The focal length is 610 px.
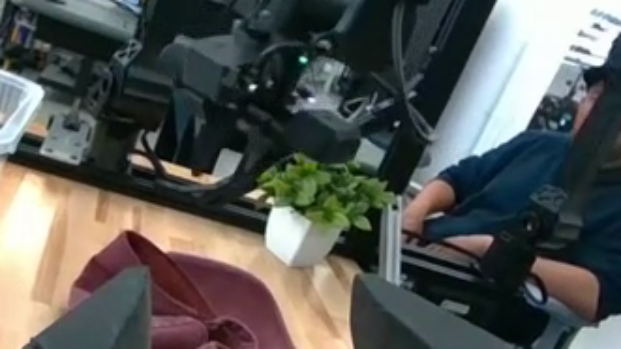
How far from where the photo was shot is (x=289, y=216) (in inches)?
28.07

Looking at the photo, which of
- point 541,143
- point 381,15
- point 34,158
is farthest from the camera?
point 541,143

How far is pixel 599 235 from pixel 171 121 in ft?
3.280

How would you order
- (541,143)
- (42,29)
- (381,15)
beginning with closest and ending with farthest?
(381,15) → (42,29) → (541,143)

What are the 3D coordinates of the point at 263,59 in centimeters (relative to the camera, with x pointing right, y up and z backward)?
(-3.8, 8.9, -47.2)

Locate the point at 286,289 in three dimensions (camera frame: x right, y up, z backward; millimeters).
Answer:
(-29, -127, -673)

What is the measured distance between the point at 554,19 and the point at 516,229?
3041 millimetres

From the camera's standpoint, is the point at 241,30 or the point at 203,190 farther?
the point at 203,190

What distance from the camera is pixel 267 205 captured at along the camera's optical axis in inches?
32.50

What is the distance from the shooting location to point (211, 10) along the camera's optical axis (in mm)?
1164

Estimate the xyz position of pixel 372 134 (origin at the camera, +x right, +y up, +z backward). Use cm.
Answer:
(7.9, 5.4, -84.7)

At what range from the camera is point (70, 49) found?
942 millimetres

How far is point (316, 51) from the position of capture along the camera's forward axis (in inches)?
18.19

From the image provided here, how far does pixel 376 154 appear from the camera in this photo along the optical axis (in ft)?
2.740

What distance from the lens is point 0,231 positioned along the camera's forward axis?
0.527 meters

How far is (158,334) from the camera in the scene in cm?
43.1

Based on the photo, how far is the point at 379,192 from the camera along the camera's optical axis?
74.2 centimetres

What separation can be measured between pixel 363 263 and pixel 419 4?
1.482 ft

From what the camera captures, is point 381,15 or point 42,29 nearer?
point 381,15

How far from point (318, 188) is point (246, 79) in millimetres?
240

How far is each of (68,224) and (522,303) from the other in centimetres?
67.4

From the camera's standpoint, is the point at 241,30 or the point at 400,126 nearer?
the point at 241,30

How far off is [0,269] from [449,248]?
0.697 metres
